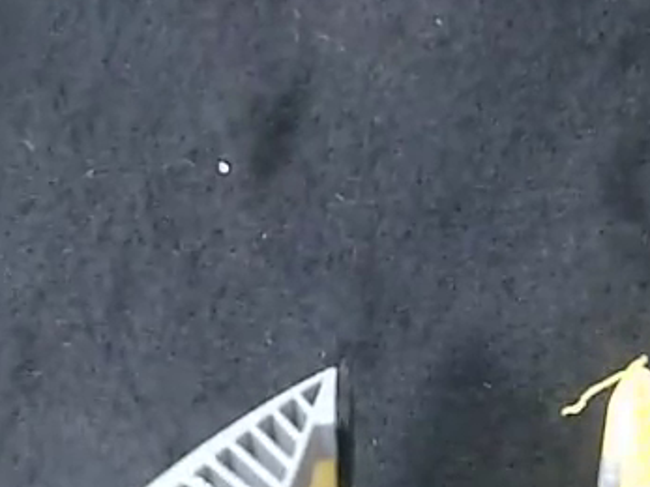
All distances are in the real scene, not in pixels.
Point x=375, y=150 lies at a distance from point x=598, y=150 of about 4cm.
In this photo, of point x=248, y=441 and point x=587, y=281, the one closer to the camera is point x=248, y=441.
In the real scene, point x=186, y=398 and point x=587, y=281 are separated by 7cm, point to point.
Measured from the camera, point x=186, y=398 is 16cm away.
